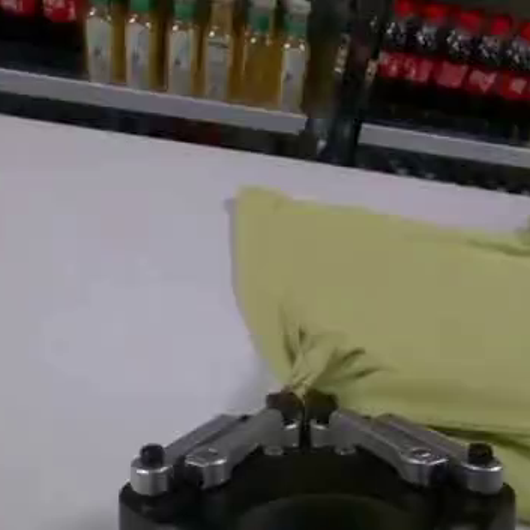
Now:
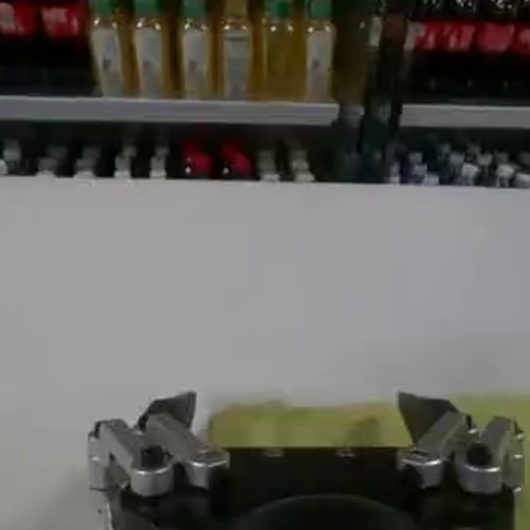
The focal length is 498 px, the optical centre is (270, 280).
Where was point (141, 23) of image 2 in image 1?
[134, 19]
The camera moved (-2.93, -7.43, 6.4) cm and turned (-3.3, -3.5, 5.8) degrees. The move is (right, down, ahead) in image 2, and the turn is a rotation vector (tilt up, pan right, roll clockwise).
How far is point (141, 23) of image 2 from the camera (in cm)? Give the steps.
Same point in image 1: (134, 19)
Lens distortion: small
With the camera's turn undone = (134, 19) rotated by (3.3, 3.5, -5.8) degrees = (135, 0)
Parallax in y = 0 - 23 = -23 px
Pixels from centre = 0 - 280 = -280 px
Depth = (focal length · move down - pixels from centre · move ahead) / parallax = (498 · (-7.43) - (-280) · 6.4) / (-23) = (-3700.14 - (-1792)) / (-23) = -1908.14 / (-23) = 83.0 cm
